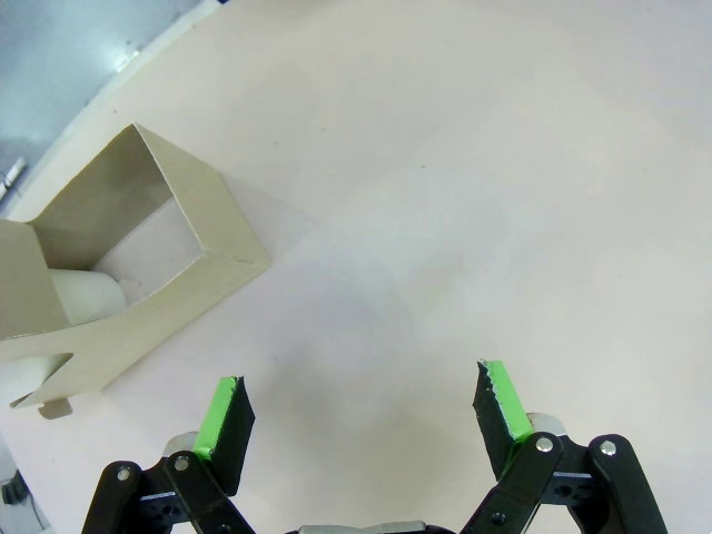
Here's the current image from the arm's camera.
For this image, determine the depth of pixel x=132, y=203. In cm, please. 23.3 cm
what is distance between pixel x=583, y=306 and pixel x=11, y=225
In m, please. 0.333 m
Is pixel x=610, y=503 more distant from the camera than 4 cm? Yes
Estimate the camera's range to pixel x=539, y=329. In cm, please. 22.7 cm
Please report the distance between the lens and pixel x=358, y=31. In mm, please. 256 mm
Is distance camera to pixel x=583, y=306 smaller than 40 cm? Yes
